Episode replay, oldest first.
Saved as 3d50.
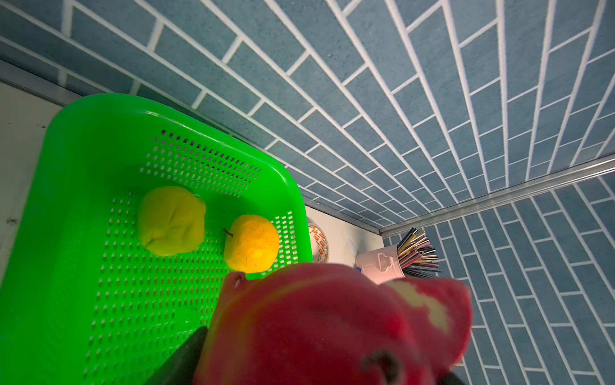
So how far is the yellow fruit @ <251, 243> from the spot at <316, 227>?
~23.0 cm.
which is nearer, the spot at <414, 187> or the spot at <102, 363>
The spot at <102, 363>.
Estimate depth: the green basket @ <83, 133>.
~16.7 cm.
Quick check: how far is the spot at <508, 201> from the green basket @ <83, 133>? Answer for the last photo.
~90.7 cm.
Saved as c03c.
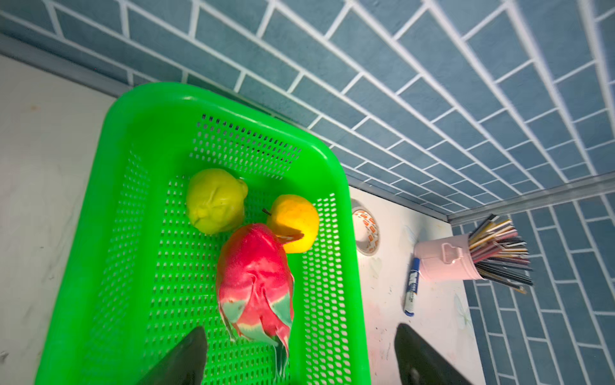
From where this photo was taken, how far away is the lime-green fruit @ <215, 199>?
~23.0 cm.
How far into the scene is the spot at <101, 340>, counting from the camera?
~15.8 cm.
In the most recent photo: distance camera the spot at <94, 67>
~27.4 cm.
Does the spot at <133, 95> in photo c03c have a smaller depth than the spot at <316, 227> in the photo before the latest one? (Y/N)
Y.
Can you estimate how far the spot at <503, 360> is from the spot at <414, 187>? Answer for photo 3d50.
~49.1 cm.
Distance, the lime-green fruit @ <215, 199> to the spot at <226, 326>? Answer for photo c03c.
~12.4 cm.
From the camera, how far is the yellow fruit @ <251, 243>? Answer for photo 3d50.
~27.5 cm.
